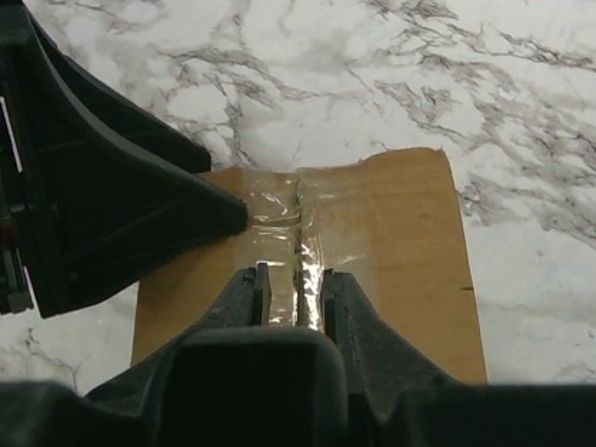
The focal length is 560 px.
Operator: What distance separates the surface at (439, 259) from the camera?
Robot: 225 mm
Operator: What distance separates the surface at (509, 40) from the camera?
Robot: 487 mm
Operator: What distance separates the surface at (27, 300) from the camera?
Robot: 189 mm
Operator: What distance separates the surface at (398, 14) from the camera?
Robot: 510 mm
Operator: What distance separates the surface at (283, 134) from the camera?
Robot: 484 mm
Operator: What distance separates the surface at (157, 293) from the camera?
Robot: 234 mm
